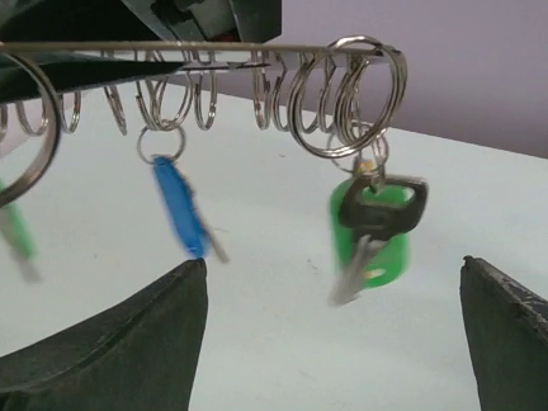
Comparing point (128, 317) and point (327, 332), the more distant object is point (327, 332).
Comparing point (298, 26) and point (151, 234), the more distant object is point (298, 26).
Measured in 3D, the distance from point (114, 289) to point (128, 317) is 46 centimeters.
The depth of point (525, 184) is 60 centimeters.
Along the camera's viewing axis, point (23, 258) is 58 centimeters out.
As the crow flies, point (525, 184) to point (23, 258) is 55 centimeters.
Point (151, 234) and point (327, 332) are 22 centimeters apart.
